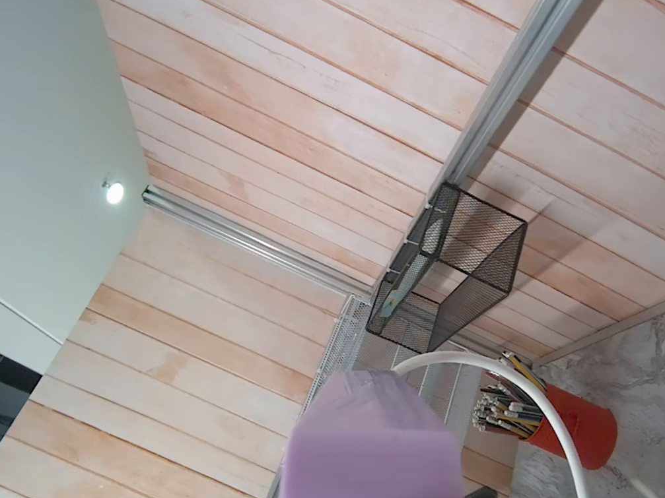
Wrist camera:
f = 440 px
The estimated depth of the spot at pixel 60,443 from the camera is 32.8 inches.
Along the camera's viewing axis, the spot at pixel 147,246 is 39.7 inches out.
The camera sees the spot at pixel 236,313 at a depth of 37.8 inches.
